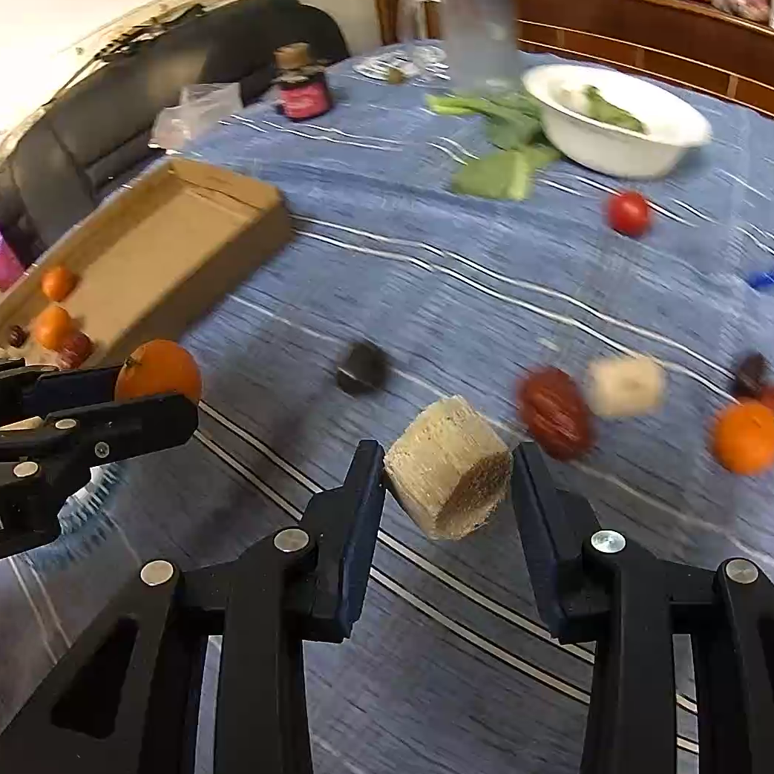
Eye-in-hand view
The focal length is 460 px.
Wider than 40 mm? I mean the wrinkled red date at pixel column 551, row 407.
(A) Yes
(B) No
B
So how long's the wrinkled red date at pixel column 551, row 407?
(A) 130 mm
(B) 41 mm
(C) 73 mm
B
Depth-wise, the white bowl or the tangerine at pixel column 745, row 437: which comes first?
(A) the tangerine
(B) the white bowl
A
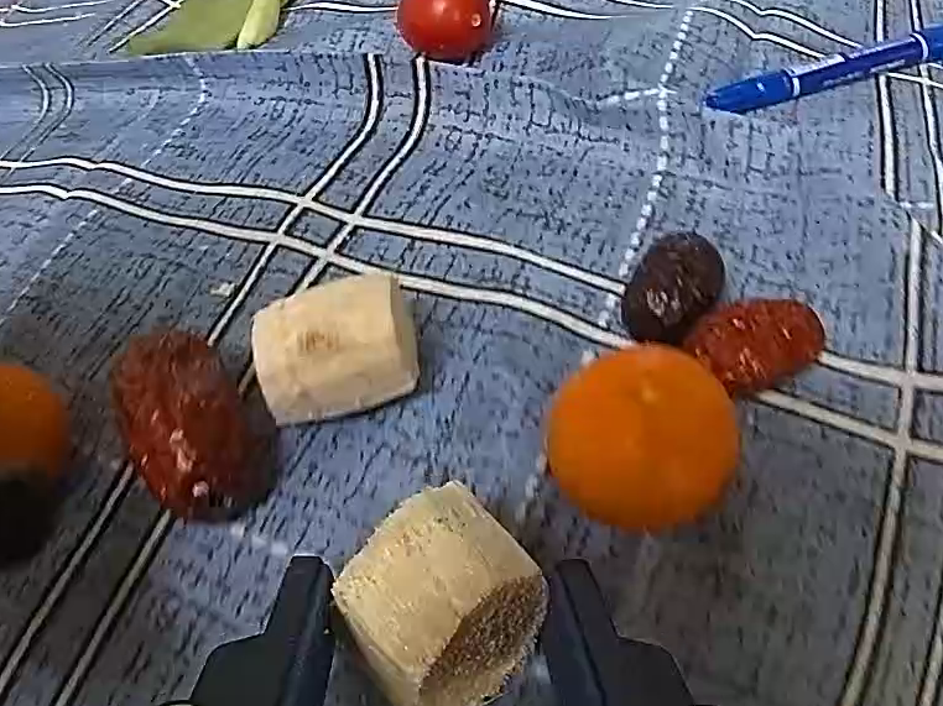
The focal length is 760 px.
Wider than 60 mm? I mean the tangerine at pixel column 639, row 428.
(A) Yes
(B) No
B
